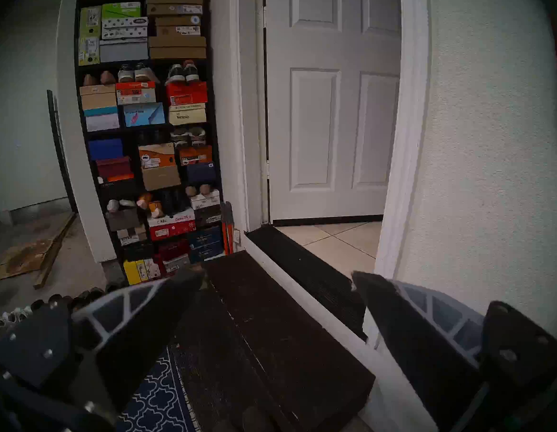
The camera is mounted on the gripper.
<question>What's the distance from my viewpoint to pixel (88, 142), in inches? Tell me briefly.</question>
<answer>The distance between the lens and pixel (88, 142) is 40.8 inches.</answer>
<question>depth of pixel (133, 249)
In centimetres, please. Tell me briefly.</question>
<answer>The range from the camera to pixel (133, 249) is 135.5 centimetres.</answer>
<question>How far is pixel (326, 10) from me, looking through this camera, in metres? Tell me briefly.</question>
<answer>The camera is separated from pixel (326, 10) by 0.927 metres.</answer>
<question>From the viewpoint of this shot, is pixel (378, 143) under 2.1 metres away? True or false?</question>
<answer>True.</answer>
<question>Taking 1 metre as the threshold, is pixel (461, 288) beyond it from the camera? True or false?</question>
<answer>False.</answer>
